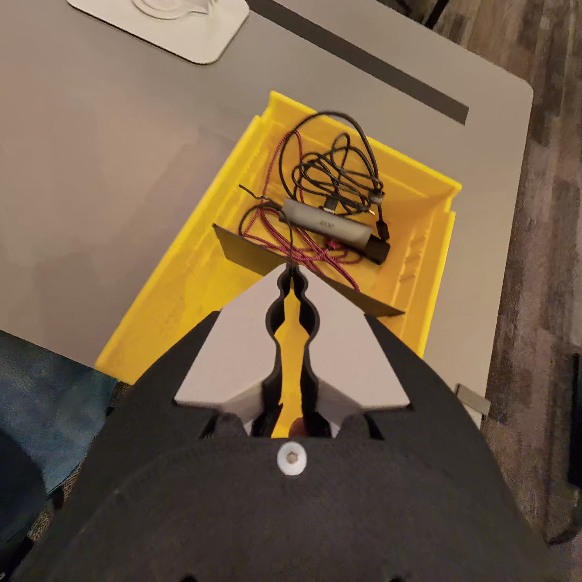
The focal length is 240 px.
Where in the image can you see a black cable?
[338,163]

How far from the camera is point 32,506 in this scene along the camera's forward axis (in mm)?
281

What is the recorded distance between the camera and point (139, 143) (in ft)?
1.025

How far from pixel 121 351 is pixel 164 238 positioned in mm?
159

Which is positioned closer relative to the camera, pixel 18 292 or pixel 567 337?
pixel 18 292

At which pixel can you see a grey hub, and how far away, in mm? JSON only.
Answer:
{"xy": [327, 223], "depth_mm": 284}

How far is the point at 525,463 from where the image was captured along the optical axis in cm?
100.7

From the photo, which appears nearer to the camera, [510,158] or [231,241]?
[231,241]

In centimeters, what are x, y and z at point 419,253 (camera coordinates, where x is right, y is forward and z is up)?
(13.3, 25.3, 3.9)

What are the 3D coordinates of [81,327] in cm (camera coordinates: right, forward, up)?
(-21.5, 25.1, -3.7)

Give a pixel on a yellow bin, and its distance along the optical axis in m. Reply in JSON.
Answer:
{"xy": [195, 283], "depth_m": 0.236}

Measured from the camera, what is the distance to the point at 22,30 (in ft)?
1.059

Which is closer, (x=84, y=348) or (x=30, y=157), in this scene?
(x=84, y=348)

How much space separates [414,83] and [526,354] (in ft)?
4.281

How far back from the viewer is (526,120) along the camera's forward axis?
451 mm

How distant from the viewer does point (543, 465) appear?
3.344 ft

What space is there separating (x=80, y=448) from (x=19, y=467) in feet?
0.191

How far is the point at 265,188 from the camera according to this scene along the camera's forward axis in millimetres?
295

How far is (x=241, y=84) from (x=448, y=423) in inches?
18.43

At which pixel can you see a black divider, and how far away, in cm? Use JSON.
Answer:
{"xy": [249, 252], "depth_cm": 24.0}

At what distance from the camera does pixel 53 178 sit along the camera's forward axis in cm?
28.3

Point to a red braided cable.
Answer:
[296, 249]
